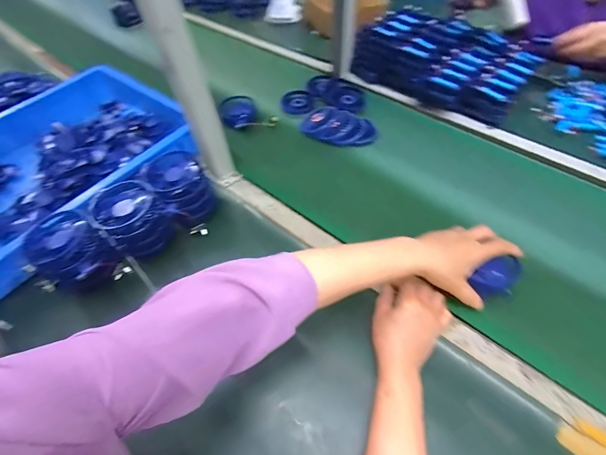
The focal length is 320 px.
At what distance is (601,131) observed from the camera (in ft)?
1.997

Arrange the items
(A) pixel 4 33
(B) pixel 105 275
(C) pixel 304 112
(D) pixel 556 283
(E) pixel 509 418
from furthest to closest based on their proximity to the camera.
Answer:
(A) pixel 4 33, (C) pixel 304 112, (D) pixel 556 283, (B) pixel 105 275, (E) pixel 509 418

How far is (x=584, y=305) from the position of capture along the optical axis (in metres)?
0.563

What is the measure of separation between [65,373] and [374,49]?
0.760 metres

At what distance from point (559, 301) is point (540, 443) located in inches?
12.74

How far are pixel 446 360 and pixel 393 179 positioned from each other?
0.396 m

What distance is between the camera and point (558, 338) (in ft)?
1.881

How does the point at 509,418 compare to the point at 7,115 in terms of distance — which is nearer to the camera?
the point at 509,418

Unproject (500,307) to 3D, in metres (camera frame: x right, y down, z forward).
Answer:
(0.396, 0.160, 0.638)

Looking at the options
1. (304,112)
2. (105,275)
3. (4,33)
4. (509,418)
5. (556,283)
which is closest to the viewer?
(509,418)

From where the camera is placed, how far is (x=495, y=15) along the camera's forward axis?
71.1cm

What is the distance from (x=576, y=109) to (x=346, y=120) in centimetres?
47.5

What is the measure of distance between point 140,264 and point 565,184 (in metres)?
0.789

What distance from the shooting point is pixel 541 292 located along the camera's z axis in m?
0.609

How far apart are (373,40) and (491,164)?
36.2 cm

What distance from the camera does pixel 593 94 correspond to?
65.2cm

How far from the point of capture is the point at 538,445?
0.362m

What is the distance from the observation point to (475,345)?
42.5cm

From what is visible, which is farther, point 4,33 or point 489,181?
point 4,33

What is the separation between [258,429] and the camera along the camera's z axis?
1.346 ft

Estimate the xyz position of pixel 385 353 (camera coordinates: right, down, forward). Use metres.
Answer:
(0.098, 0.148, 0.382)

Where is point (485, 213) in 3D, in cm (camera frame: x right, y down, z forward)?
(38.3, -3.1, 66.5)

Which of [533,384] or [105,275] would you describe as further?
[105,275]
